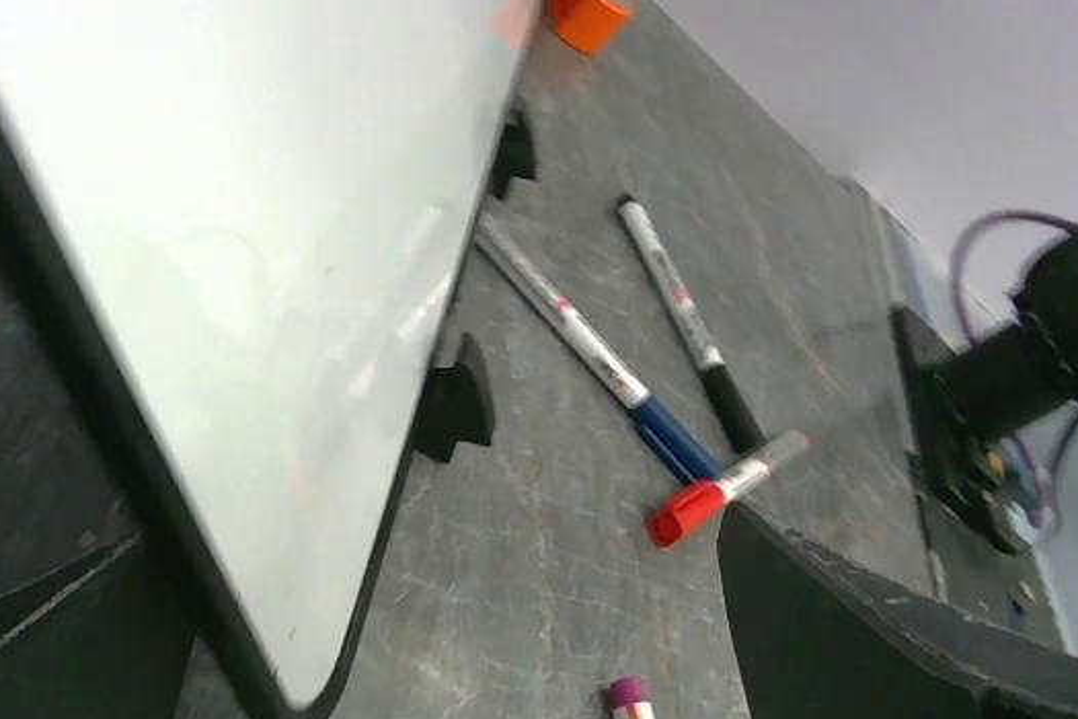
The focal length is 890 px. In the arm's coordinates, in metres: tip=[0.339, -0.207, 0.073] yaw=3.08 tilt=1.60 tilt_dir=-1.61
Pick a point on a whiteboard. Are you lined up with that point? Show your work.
Whiteboard: at (245, 70)
Going straight down, the gripper lands at: (349, 623)
Error right in the image ≈ -0.059 m
Error up in the image ≈ 0.038 m
Image right, in the arm's axes = (cos(yaw), sin(yaw)) = (cos(3.08), sin(3.08)) = (-0.998, 0.062)
Image up, in the arm's axes = (-sin(yaw), cos(yaw)) = (-0.062, -0.998)
Move = error right * image right + error up * image up = -0.059 * (-0.998, 0.062) + 0.038 * (-0.062, -0.998) = (0.057, -0.042) m
Goal = tip + move = (0.339, -0.207) + (0.057, -0.042) = (0.396, -0.249) m
Length of the move = sqrt(0.057^2 + (-0.042)^2) = 0.071 m
Lined up (within 0.02 m)? 0.071 >= 0.02, so no
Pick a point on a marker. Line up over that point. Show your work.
Marker: at (734, 415)
Going straight down, the gripper lands at: (349, 623)
Error right in the image ≈ 0.182 m
Error up in the image ≈ 0.166 m
Image right, in the arm's axes = (cos(yaw), sin(yaw)) = (cos(3.08), sin(3.08)) = (-0.998, 0.062)
Image up, in the arm's axes = (-sin(yaw), cos(yaw)) = (-0.062, -0.998)
Move = error right * image right + error up * image up = 0.182 * (-0.998, 0.062) + 0.166 * (-0.062, -0.998) = (-0.192, -0.154) m
Goal = tip + move = (0.339, -0.207) + (-0.192, -0.154) = (0.147, -0.361) m
Length of the move = sqrt((-0.192)^2 + (-0.154)^2) = 0.246 m
Lined up before the move (within 0.02 m)? 0.246 >= 0.02, so no
